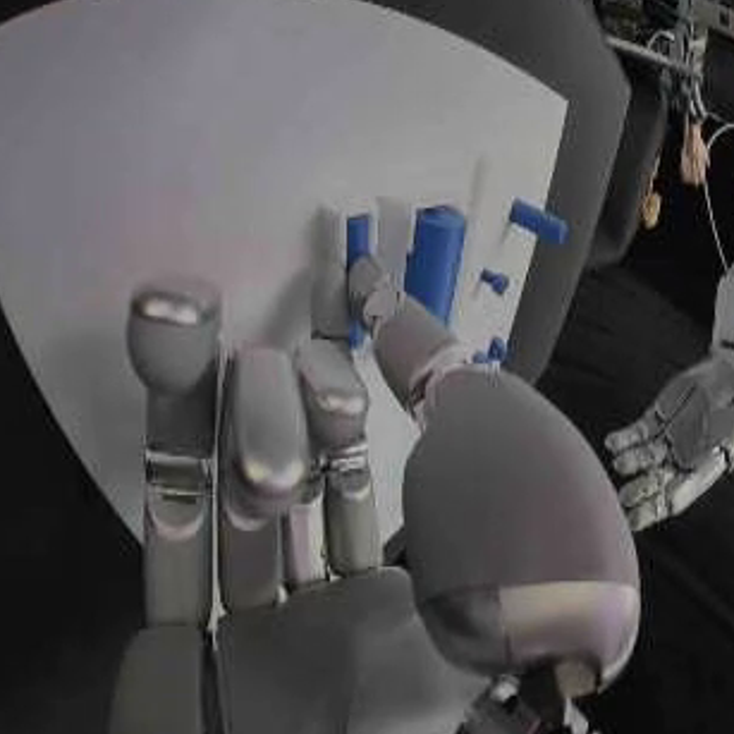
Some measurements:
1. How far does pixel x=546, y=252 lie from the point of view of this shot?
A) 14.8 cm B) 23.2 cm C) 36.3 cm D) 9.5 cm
C
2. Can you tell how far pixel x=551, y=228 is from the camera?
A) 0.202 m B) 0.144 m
A
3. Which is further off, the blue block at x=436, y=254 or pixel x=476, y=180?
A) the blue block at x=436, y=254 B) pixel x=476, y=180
B
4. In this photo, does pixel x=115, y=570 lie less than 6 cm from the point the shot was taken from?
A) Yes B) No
B
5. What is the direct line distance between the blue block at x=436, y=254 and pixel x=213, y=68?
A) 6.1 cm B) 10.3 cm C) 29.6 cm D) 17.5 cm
B
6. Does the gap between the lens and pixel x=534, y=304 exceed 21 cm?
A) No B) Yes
B
